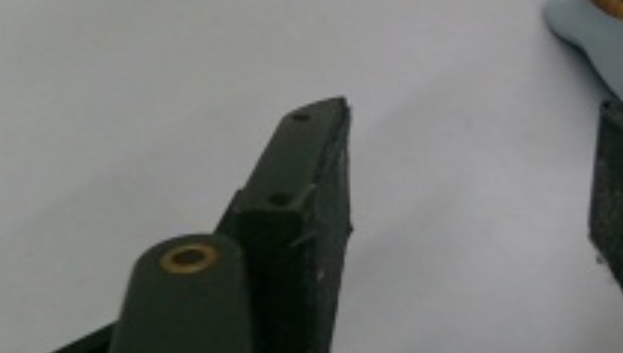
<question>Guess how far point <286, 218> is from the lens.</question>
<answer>3.0 in</answer>
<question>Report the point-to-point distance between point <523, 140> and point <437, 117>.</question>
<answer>0.9 in</answer>
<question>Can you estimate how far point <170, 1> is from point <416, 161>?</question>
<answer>3.0 in</answer>
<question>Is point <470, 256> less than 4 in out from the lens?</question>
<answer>no</answer>
